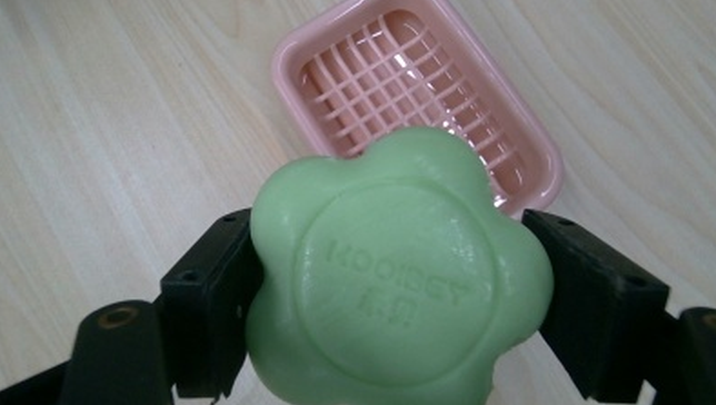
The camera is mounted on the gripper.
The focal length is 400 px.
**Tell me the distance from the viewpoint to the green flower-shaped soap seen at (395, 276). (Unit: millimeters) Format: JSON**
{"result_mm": 69}

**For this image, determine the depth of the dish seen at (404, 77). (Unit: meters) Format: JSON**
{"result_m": 0.185}

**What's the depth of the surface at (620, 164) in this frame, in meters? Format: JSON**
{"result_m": 0.194}

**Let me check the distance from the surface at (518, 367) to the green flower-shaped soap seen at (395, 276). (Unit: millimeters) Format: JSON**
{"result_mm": 146}

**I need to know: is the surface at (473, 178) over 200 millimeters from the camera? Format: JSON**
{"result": false}

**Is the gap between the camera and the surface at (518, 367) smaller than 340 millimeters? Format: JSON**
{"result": true}

